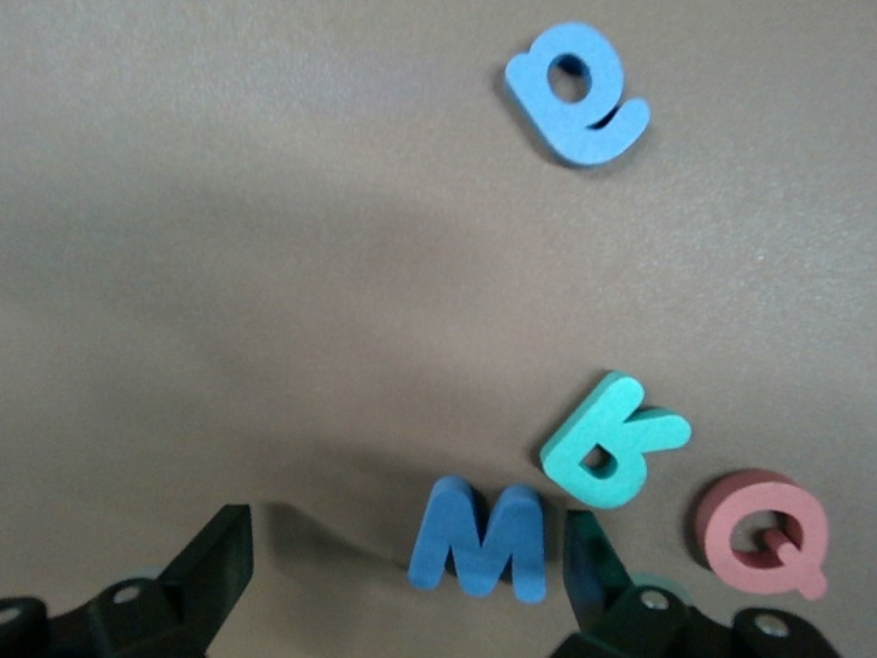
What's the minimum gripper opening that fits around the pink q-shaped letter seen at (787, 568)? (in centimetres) Approx. 3.3 cm
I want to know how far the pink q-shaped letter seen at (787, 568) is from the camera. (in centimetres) Approx. 13.9 cm
